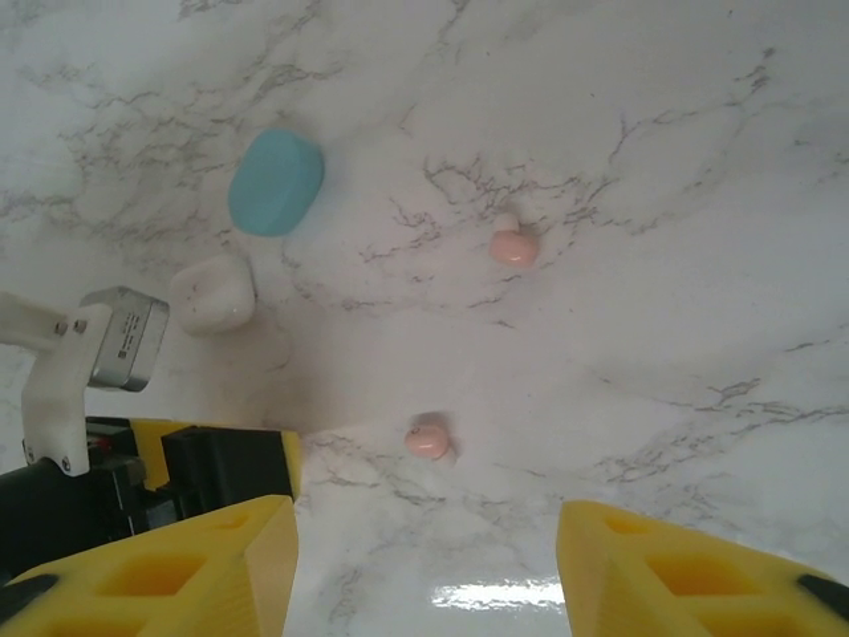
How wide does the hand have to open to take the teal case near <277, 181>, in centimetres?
4.4 centimetres wide.
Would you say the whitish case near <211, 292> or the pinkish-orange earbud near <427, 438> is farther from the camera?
The whitish case, by depth.
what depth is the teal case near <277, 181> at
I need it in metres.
About 0.270 metres from the camera.
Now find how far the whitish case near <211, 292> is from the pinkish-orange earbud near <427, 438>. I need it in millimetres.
155 millimetres
